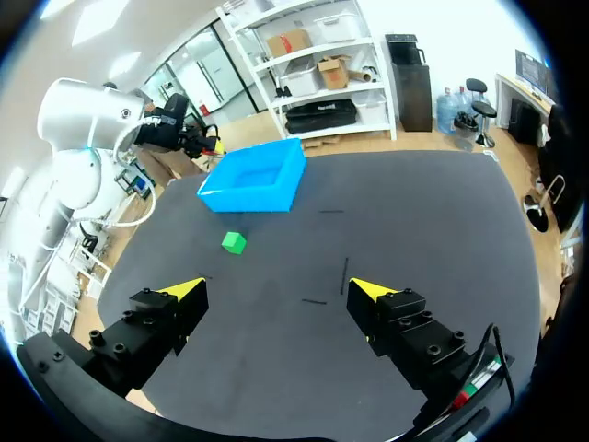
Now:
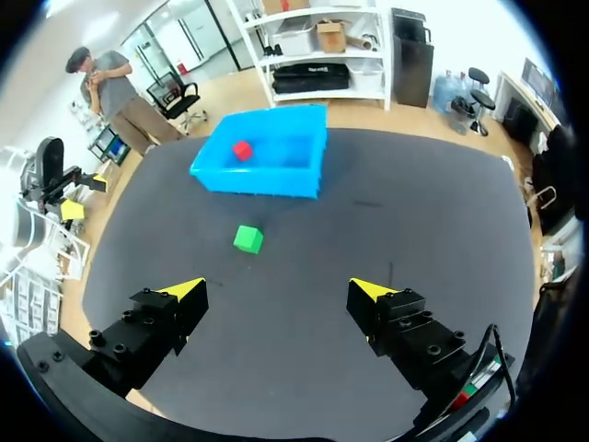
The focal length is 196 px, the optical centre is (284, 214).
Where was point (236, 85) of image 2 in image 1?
[254, 126]
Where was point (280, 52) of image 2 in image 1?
[289, 94]
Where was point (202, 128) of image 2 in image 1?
hidden
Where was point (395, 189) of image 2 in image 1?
[358, 197]
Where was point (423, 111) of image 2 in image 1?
[429, 135]
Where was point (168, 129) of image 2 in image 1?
[191, 166]
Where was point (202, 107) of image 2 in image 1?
[222, 148]
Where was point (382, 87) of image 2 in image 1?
[387, 116]
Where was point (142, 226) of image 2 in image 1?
[159, 239]
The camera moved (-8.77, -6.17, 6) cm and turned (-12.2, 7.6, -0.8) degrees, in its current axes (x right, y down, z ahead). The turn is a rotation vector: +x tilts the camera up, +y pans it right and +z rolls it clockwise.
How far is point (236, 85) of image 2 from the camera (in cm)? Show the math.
Same point in image 1: (254, 126)
Lens distortion: too large to triangulate
Estimated depth ≈ 237.5 cm
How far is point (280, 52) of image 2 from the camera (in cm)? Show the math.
Same point in image 1: (289, 94)
Lens distortion: too large to triangulate
Estimated depth ≈ 123.1 cm
